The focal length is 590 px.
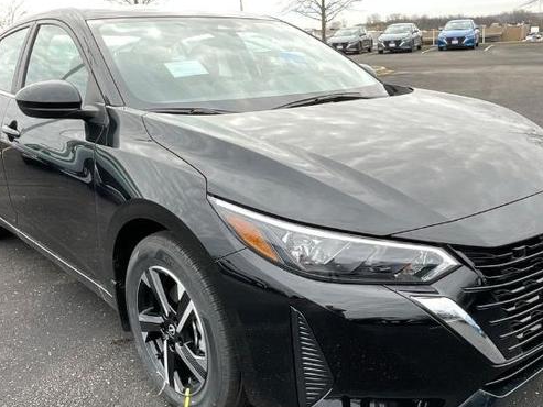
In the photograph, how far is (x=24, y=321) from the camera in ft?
10.6

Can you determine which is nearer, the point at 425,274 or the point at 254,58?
the point at 425,274

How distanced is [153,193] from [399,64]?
73.2ft

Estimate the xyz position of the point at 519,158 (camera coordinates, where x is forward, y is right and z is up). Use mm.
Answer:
(2199, 934, 167)

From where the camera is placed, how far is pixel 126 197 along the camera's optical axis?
229 cm

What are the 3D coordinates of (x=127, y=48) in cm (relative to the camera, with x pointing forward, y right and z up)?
(278, -67, 72)

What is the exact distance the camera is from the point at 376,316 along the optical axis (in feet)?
5.50

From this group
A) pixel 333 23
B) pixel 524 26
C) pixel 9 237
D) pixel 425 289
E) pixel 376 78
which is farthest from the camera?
pixel 524 26

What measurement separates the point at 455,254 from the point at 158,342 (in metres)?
1.29

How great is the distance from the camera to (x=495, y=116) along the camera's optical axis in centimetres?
277

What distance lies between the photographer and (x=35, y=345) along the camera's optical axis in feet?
9.75

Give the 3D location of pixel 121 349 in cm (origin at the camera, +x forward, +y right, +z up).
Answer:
(288, -73, -71)

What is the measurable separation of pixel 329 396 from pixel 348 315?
28 cm

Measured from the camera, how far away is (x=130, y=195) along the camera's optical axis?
2259mm

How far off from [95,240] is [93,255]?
103 mm

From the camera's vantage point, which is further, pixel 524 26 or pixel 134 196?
pixel 524 26

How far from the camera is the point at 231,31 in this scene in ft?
10.9

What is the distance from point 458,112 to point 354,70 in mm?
923

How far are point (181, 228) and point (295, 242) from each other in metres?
0.46

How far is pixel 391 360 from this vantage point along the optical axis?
170cm

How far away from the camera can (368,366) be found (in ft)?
5.61

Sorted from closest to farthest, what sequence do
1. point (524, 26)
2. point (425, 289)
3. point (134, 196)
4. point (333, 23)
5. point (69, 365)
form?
point (425, 289)
point (134, 196)
point (69, 365)
point (333, 23)
point (524, 26)
